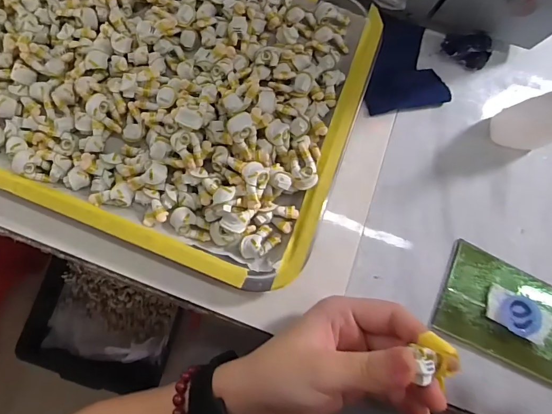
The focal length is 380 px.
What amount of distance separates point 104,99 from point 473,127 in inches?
11.67

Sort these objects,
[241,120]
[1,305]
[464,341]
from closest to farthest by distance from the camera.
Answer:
[241,120], [464,341], [1,305]

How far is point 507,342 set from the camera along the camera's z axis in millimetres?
308

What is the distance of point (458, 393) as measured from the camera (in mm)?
309

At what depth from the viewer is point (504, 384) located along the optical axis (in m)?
0.30

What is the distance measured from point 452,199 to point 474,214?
1.9 centimetres

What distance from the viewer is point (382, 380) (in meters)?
0.22

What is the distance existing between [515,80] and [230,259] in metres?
0.29

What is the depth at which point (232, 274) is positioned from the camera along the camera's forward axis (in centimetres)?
27.5

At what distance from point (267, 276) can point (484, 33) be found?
26.9cm

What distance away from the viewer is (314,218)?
28.5 cm

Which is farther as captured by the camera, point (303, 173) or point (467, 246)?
point (467, 246)

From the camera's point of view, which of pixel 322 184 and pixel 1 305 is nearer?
pixel 322 184

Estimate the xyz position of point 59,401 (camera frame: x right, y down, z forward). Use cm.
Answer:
(-56.5, 49.8, 100.4)

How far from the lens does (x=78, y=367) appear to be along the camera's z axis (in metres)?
0.89

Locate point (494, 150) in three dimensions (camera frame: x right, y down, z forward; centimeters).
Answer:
(17.5, -4.8, 32.8)

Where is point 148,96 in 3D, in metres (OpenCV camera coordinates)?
(-0.098, -0.085, 0.276)

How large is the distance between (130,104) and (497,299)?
0.31 meters

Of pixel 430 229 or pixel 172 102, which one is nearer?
pixel 172 102

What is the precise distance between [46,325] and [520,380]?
95.3cm

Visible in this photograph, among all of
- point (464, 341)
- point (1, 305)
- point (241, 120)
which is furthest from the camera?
point (1, 305)

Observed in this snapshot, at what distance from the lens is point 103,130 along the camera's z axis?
0.28 metres

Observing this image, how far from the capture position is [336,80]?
0.30 meters
